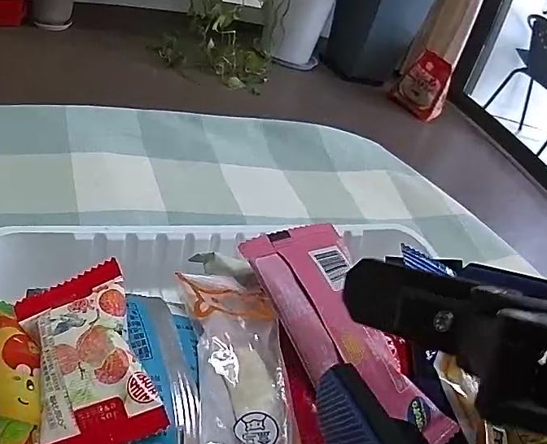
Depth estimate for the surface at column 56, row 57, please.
About 1.51 m.
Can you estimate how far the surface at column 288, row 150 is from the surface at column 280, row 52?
Straight line: 1.76 m.
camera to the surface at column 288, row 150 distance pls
0.43 m.
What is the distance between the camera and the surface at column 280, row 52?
The depth is 2.06 m.
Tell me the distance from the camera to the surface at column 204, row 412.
0.17 m, roughly.
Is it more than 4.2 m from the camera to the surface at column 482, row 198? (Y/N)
N
